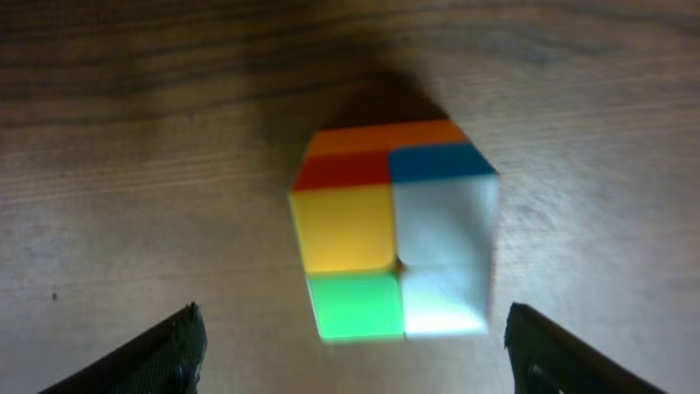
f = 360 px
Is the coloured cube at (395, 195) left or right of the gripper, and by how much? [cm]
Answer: For the fingers to line up with the coloured cube at (395, 195), the hand should shift 1.2 cm to the right.
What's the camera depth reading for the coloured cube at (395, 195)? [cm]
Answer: In camera coordinates, the coloured cube at (395, 195) has a depth of 8.4 cm.
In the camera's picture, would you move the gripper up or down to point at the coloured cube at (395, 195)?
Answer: In the wrist camera image, pointing straight at the coloured cube at (395, 195) requires the gripper to move up.
